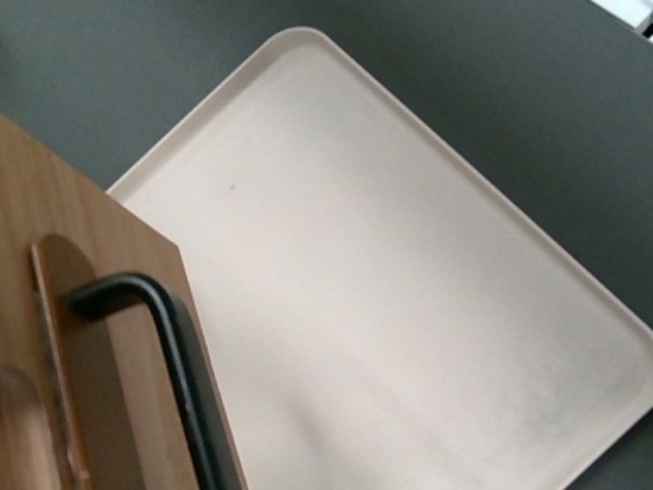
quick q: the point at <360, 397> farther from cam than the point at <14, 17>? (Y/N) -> N.
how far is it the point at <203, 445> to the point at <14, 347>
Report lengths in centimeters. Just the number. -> 5.5
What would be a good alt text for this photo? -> A wooden object with a black handle blocks part of the view of a flat surface below.
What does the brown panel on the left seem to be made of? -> It seems to be made of wood or a wood-look material, as it has a visible grain.
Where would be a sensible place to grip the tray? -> By its raised rim.
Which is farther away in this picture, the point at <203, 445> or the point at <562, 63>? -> point at <562, 63>
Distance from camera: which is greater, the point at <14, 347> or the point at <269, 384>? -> point at <269, 384>
